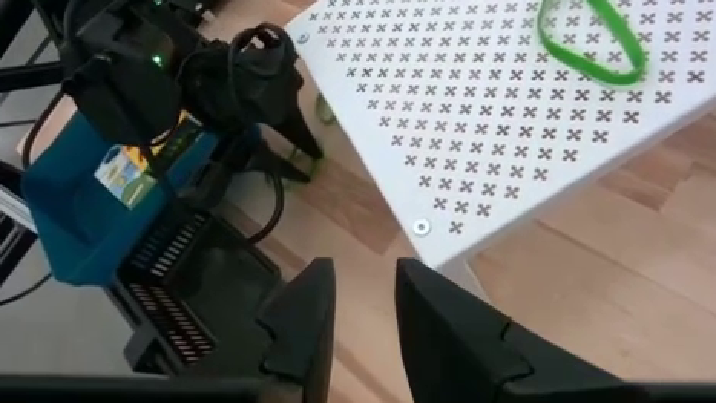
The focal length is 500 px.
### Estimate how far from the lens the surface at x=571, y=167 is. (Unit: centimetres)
24.3 centimetres

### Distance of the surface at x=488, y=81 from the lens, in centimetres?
27.7 centimetres

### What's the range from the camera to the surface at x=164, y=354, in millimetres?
448 millimetres

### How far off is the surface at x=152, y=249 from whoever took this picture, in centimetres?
46.6 centimetres

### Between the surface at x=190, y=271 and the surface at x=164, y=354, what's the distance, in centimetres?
8.0 centimetres

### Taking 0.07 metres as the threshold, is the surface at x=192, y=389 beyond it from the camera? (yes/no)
no

